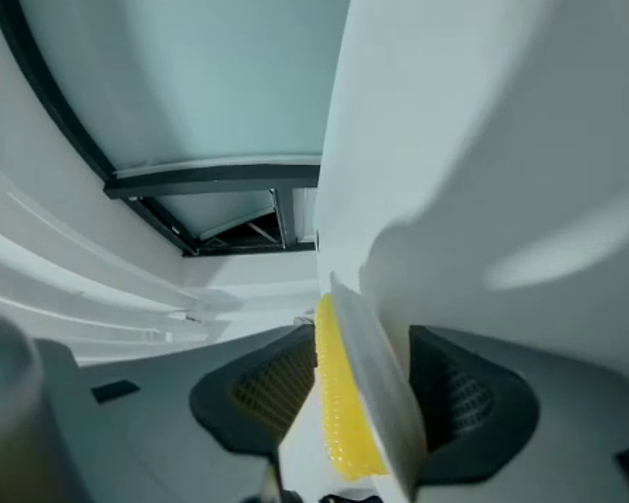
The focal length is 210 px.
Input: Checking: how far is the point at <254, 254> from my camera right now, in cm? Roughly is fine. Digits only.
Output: 171
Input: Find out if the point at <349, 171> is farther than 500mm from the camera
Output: no
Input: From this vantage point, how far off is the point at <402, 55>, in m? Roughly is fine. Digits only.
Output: 0.09
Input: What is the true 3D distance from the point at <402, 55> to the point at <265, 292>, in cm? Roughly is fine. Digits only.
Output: 201
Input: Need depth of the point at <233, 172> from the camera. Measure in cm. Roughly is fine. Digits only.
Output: 85
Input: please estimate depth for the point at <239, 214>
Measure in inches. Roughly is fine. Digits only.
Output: 63
